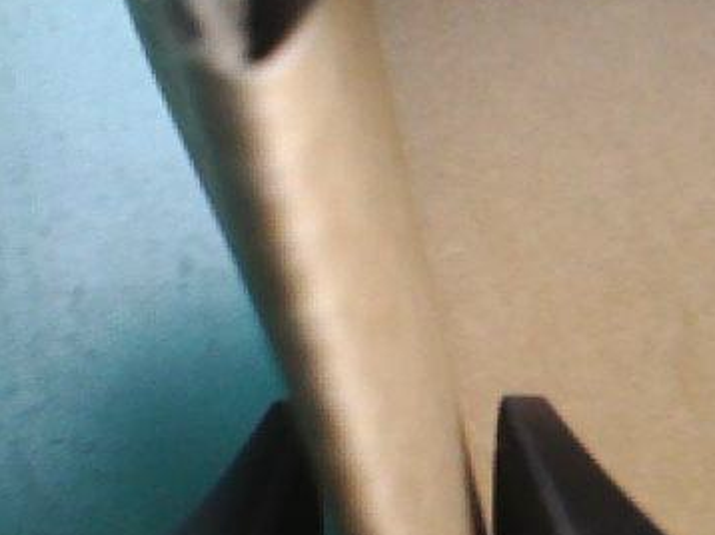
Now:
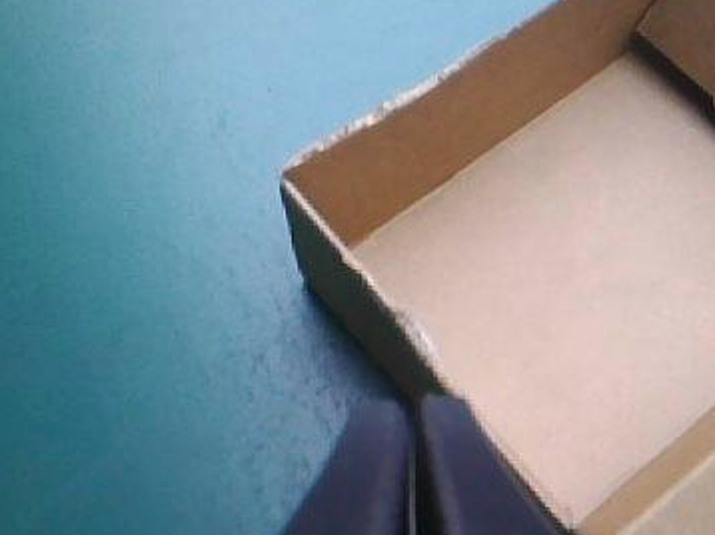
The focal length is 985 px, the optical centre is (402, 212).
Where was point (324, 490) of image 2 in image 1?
on the gripper
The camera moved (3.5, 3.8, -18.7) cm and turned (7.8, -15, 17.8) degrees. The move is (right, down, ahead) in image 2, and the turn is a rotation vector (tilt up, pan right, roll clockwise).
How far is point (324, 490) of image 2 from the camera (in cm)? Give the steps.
Match in image 1: it moves with the camera, so can't triangulate
Depth: about 9.3 cm
